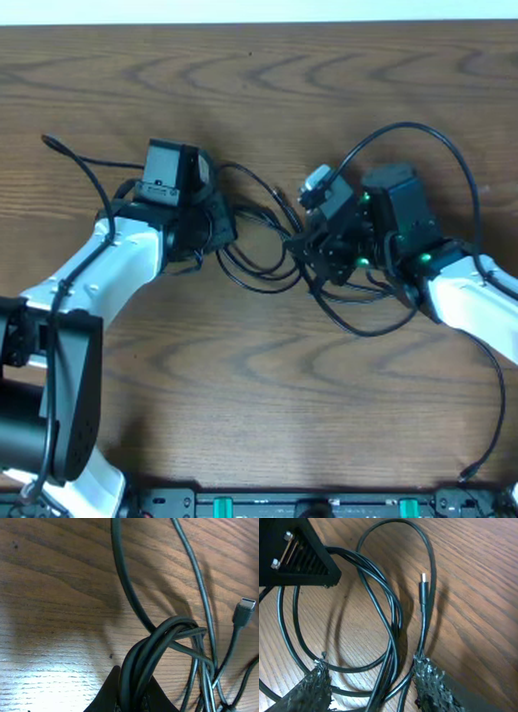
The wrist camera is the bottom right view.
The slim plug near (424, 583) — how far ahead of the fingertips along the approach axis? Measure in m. 0.098
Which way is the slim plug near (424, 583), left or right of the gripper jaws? right
